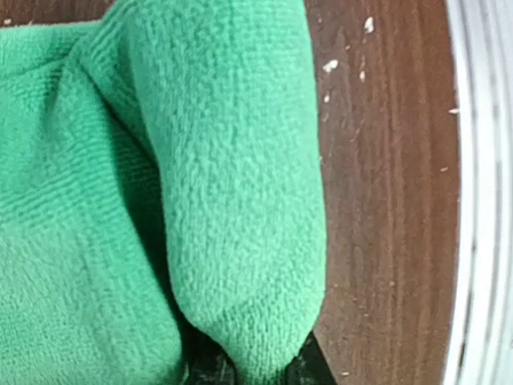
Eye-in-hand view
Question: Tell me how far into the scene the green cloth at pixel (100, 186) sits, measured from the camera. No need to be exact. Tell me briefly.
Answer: That's 77mm.

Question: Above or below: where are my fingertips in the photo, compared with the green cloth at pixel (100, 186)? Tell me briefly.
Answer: The fingertips appear below the green cloth at pixel (100, 186) in the photo.

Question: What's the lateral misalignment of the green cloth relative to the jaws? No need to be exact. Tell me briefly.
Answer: Close to 34mm left.

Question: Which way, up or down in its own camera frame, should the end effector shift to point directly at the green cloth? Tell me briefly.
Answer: Up.

